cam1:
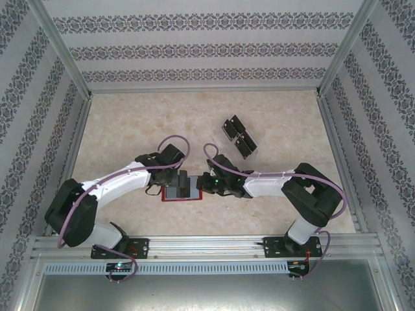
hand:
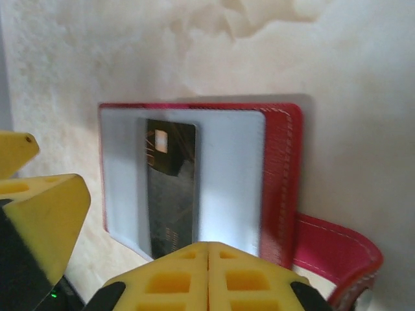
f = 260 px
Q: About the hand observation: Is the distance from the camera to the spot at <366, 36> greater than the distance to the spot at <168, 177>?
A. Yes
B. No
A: B
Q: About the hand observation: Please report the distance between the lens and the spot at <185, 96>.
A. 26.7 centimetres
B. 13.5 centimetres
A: B
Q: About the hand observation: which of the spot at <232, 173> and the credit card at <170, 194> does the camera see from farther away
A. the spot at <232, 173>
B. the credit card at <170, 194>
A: B
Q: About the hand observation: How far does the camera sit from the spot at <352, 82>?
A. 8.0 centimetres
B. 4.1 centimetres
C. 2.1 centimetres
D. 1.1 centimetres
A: A
